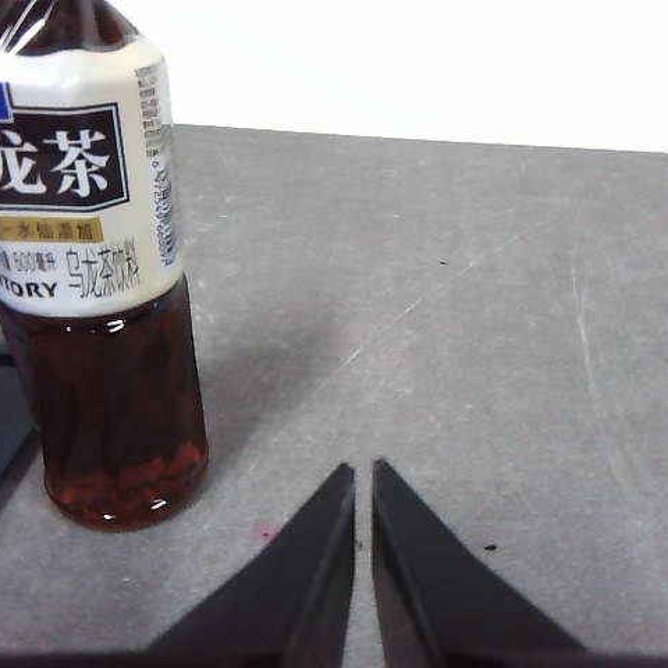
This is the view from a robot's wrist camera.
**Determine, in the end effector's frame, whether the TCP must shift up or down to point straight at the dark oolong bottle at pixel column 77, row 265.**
up

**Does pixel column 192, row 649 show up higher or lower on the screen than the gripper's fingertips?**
lower

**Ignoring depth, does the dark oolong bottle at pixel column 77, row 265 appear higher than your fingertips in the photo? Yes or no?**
yes

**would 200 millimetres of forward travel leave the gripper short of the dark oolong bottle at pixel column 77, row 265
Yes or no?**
no

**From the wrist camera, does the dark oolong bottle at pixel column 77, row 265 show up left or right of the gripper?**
left

